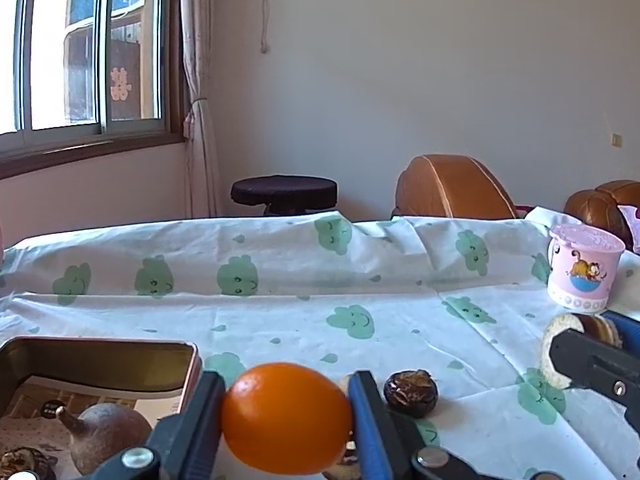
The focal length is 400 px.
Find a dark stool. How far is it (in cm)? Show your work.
Position in the image: (284, 193)
Endpoints: (230, 195), (336, 195)
Apparent span = 336 - 230 = 106 px
Actual span ≈ 57.6 cm
Distance = focal length · actual span / apparent span = 400 · 57.6 / 106 = 217.4 cm
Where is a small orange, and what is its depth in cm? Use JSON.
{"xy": [284, 416], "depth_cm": 10.1}
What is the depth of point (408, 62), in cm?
213.6
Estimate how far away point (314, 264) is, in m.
0.435
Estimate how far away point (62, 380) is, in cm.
25.8
